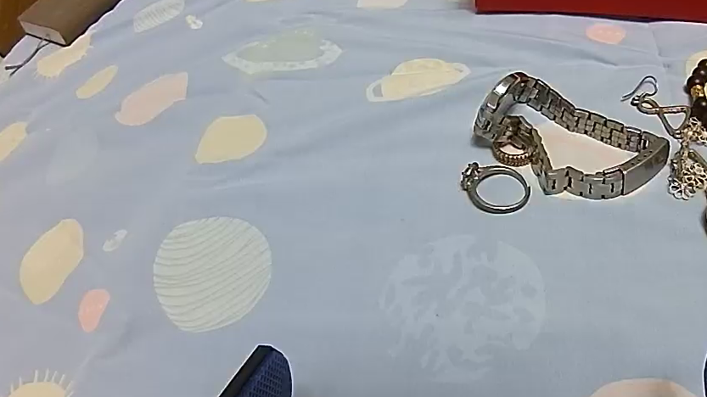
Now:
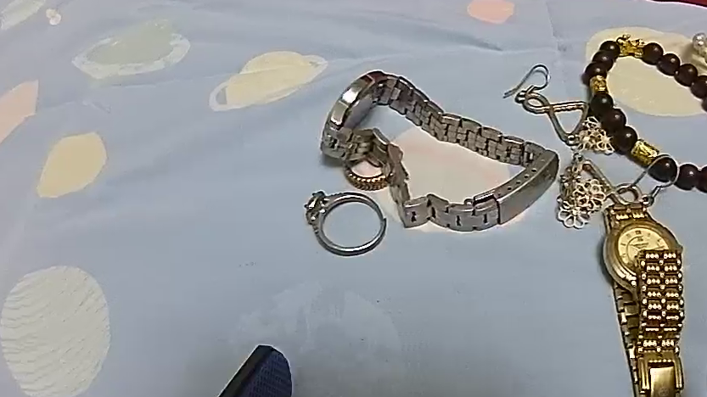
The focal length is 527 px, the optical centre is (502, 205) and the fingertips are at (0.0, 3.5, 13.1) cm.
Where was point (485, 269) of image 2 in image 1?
[611, 227]
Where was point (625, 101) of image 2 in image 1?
out of view
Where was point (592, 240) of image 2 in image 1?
[697, 208]
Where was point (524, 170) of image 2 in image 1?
[642, 153]
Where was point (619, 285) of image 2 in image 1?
out of view
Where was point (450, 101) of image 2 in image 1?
[579, 100]
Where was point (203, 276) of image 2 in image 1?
[365, 228]
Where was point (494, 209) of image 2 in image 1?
[620, 181]
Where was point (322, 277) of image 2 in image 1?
[475, 230]
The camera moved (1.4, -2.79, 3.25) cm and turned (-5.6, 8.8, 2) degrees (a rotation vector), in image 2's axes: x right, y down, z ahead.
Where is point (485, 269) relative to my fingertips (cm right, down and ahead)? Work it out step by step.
Same point in image 1: (611, 227)
Lens distortion: small
Without the rotation = (611, 227) rotated by (5.6, -8.8, -2) degrees = (528, 173)
Shift in y = 173 − 269 = -96 px
Pixels from centre = 173 − 205 = -32 px
Depth = (focal length × move down − pixels from centre × move ahead) / shift = (527 × (-2.79) − (-32) × 3.25) / (-96) = (-1470.33 − (-104)) / (-96) = -1366.33 / (-96) = 14.2 cm
Right of the camera = (x − centre x) × depth / focal length = (485 − 502) × 14.2 / 527 = -0.5 cm
Down from the camera = (y − centre y) × depth / focal length = (269 − 205) × 14.2 / 527 = 1.7 cm
From the fingertips = (right, down, depth) − fingertips = (-0.5, 1.7, 14.2) − (0.0, 3.5, 13.1) = (-0.5, -1.8, 1.1) cm
Between the fingers? no
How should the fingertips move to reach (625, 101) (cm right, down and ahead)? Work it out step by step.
Same point in image 1: out of view, so can't triangulate
Depth by eye ≈ 18.1 cm
Right of the camera ≈ 4.4 cm
Down from the camera ≈ -3.7 cm
From the fingertips = (right, down, depth) − fingertips = (4.4, -3.7, 18.1) − (0.0, 3.5, 13.1) = (4.4, -7.2, 5.0) cm
Between the fingers? no
